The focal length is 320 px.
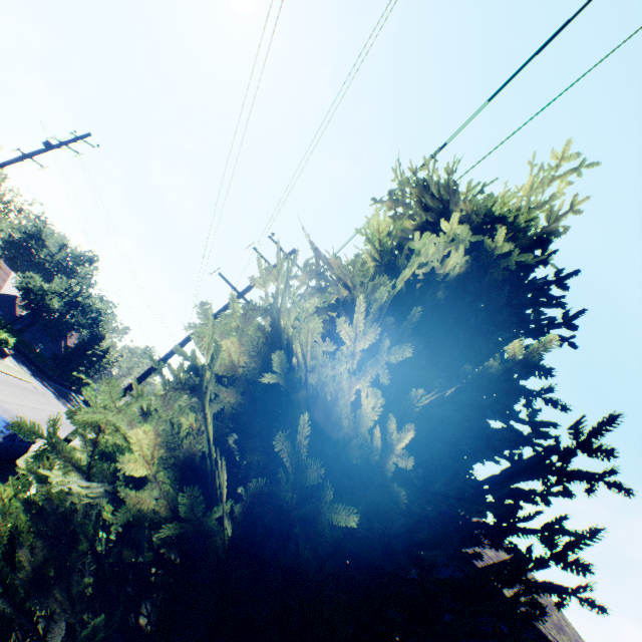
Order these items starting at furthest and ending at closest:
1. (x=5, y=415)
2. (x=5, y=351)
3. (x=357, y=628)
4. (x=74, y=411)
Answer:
(x=5, y=351) → (x=5, y=415) → (x=74, y=411) → (x=357, y=628)

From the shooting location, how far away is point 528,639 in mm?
1797

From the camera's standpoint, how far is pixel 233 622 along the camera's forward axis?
167cm

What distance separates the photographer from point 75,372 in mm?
54219

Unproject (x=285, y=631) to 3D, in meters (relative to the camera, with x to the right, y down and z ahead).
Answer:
(-0.14, 1.25, 1.29)

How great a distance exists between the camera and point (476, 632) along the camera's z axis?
1.88 meters

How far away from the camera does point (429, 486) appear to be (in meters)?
1.75

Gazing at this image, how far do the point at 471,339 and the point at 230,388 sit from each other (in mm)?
1936

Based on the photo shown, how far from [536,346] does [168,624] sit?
7.86ft

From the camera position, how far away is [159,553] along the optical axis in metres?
1.51

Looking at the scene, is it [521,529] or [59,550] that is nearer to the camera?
[59,550]

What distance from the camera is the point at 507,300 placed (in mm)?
2395

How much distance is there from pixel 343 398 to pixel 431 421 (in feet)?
2.69

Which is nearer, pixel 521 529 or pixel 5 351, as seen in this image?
pixel 521 529

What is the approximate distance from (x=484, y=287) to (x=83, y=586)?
3187 mm

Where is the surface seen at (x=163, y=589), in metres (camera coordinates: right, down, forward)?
(-0.76, 1.29, 1.54)

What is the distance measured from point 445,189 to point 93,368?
7141 centimetres

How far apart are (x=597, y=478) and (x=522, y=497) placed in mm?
428

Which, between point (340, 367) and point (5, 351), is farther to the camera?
point (5, 351)

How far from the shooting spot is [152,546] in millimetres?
2395

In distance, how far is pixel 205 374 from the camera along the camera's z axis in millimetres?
1530

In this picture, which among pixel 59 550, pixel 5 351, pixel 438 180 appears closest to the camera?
pixel 59 550

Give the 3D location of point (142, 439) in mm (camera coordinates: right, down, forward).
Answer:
(-834, 557, 1504)
